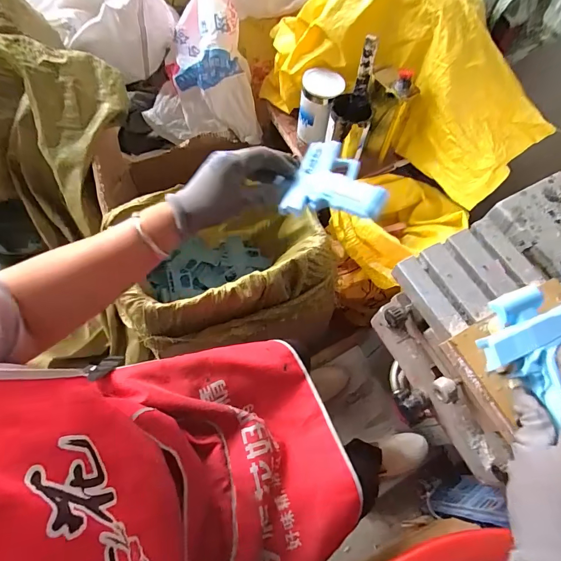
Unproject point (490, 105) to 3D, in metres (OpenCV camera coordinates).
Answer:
(0.445, -0.368, 0.791)

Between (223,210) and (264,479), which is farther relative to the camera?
(264,479)

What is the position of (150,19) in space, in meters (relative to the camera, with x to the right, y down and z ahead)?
(-0.354, -0.709, 1.039)

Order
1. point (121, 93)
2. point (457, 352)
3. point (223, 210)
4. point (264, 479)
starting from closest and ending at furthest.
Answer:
point (457, 352), point (223, 210), point (264, 479), point (121, 93)

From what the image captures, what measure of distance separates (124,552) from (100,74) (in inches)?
35.45

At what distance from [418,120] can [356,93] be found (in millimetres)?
171

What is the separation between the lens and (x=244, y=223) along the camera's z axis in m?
0.997

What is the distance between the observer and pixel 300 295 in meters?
0.814

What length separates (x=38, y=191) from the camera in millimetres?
888

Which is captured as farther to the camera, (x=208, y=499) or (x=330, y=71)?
(x=330, y=71)

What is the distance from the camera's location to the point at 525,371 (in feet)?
0.883

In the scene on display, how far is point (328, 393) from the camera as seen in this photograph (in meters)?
0.995

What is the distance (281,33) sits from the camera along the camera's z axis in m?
1.040

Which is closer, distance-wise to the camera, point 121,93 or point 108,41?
point 121,93

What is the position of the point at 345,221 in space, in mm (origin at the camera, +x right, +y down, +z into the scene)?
(153, -137, 871)

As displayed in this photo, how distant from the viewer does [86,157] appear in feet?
2.623

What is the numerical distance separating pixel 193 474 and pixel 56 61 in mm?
847

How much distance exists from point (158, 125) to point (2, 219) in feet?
2.082

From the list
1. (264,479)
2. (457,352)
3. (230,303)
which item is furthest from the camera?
(230,303)

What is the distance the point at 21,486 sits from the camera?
0.650 feet

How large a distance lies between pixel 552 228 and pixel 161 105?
3.764 ft

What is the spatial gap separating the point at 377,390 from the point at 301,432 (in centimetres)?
52.7

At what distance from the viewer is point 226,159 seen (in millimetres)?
406
